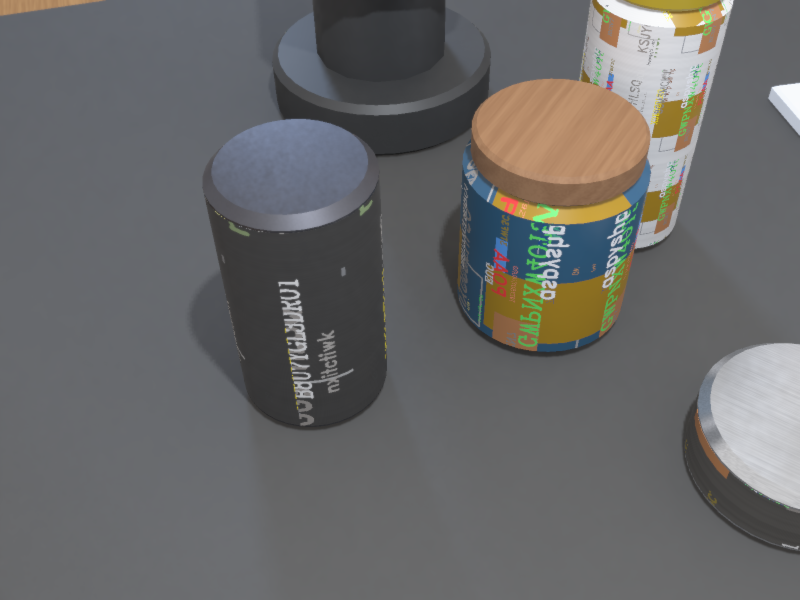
[INFO] the surface at (755, 459) distance from the can near (302, 267): 0.186 meters
[INFO] Euclidean distance the surface at (731, 400) to the jar near (550, 212): 0.105 meters
[INFO] the surface at (369, 258)–the surface at (622, 159) distance: 0.110 meters
[INFO] estimated depth of the jar near (550, 212): 0.372 meters
[INFO] the can near (302, 267) depth estimate: 0.333 meters
[INFO] camera-to-surface at (726, 37) distance: 0.633 meters
[INFO] the surface at (538, 156) distance from lens: 0.370 meters
[INFO] the surface at (687, 107)/the surface at (755, 459) closer to camera: The surface at (755, 459)
